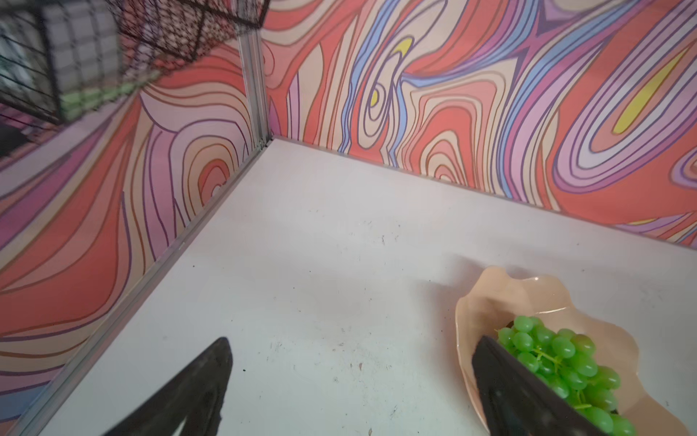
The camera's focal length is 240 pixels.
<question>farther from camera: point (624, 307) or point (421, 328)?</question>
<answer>Point (624, 307).</answer>
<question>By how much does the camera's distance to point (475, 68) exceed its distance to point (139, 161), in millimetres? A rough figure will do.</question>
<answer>119 millimeters.</answer>
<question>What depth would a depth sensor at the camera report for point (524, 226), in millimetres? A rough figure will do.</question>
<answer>533 millimeters.</answer>
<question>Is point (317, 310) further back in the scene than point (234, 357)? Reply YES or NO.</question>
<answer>YES.</answer>
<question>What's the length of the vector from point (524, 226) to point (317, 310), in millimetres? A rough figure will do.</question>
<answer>475 millimeters.</answer>
